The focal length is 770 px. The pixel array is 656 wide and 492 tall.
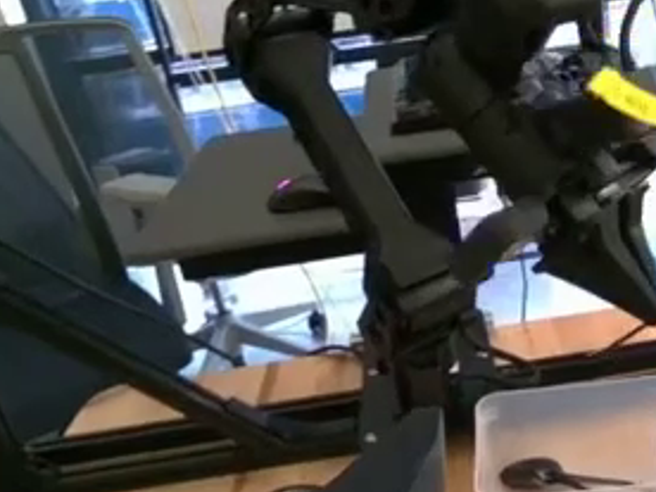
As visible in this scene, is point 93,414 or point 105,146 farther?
point 105,146

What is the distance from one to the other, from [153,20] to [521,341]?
8.972 feet

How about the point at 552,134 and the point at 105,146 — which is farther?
the point at 105,146

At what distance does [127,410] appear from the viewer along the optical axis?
800 millimetres

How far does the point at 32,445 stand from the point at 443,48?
512 millimetres

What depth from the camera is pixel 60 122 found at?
1926 mm

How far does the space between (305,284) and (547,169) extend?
256.4 centimetres

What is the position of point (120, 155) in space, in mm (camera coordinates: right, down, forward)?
(-495, -218, 2091)

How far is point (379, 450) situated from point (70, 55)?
210.2cm

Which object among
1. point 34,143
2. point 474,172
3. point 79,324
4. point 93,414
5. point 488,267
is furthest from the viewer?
point 34,143

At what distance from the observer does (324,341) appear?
2.523 metres

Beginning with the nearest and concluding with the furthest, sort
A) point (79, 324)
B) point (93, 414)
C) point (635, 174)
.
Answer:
point (635, 174) → point (79, 324) → point (93, 414)

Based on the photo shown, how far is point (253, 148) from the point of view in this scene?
148.8 centimetres

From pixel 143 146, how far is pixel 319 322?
0.839m

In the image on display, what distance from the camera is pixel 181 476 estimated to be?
69.1 centimetres

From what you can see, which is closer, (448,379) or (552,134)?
(552,134)

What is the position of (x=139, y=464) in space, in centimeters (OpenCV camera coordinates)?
(-15.9, 19.1, 70.6)

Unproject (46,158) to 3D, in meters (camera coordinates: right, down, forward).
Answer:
(-0.640, -0.200, 2.018)

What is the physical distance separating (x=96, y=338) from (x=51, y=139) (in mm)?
1385

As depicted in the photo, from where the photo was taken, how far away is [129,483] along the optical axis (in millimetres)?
698

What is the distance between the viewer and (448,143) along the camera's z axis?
40.54 inches

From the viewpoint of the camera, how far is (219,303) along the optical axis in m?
2.656

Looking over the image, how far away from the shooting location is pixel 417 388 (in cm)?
64.0
